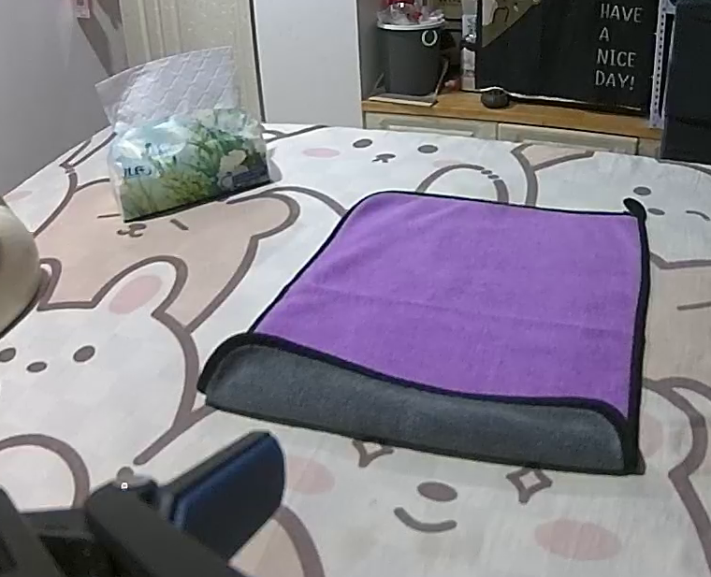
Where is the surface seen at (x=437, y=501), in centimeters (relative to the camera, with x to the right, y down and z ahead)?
(4.6, 12.8, 40.4)

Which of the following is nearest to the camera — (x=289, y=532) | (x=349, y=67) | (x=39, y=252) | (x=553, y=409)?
(x=289, y=532)

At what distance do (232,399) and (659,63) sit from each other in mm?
2042

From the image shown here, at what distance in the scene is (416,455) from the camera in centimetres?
43.5

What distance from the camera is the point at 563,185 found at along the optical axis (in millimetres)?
725

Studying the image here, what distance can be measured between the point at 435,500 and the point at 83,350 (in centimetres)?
33.3

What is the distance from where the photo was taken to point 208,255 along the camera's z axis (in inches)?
26.48

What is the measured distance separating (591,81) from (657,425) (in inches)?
80.52

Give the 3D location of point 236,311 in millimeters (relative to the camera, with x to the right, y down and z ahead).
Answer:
(-103, 20, 590)

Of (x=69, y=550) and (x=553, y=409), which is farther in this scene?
(x=553, y=409)

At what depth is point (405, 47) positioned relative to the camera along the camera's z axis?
2.400 meters

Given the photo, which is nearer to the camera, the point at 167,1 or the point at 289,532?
the point at 289,532

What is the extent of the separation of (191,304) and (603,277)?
361 millimetres

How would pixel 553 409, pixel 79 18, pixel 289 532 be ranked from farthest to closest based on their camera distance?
pixel 79 18
pixel 553 409
pixel 289 532

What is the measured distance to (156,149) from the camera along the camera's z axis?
73.1 centimetres

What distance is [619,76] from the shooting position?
215.2 centimetres

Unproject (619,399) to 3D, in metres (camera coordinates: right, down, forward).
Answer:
(0.178, 0.077, 0.446)

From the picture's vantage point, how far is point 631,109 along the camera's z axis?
219.2 centimetres

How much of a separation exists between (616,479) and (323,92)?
235.0cm

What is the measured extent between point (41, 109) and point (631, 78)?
1.820 meters

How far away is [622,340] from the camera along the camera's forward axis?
0.500m

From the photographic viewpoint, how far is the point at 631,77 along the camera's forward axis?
7.002ft

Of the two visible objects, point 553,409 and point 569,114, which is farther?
point 569,114
